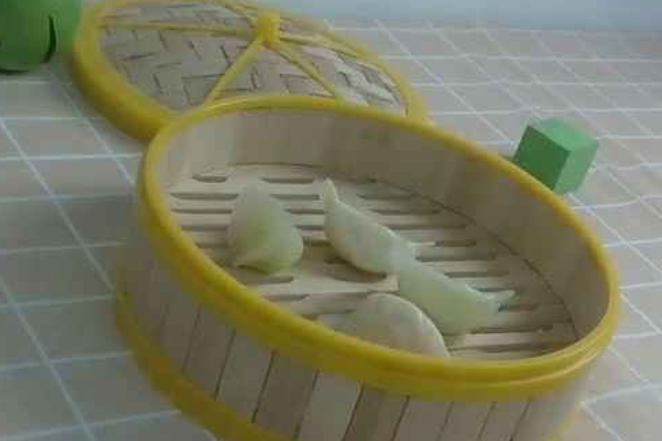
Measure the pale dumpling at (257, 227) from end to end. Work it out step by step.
True size ≈ 3.4 cm
Opposite edges: (229, 221), (301, 238)
Size in pixels = sqrt((301 - 229)^2 + (238 - 221)^2) = 74 px
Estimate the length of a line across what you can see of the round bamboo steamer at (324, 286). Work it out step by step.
True size ≈ 19.5 cm
Opposite edges: (138, 224), (584, 373)
Size in pixels = sqrt((584 - 138)^2 + (373 - 224)^2) = 470 px
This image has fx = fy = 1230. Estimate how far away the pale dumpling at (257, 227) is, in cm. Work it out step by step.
Distance = focal length * true size / size in pixels = 1230 * 3.4 / 74 = 56.5 cm
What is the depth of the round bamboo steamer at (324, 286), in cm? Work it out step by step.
Distance = focal length * true size / size in pixels = 1230 * 19.5 / 470 = 51.0 cm
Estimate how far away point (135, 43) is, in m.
0.723
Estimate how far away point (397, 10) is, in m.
0.940
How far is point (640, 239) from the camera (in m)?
0.790
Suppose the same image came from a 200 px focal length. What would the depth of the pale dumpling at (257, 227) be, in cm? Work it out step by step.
Distance = focal length * true size / size in pixels = 200 * 3.4 / 74 = 9.2 cm
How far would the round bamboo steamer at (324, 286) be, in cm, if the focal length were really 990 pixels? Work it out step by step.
Distance = focal length * true size / size in pixels = 990 * 19.5 / 470 = 41.1 cm
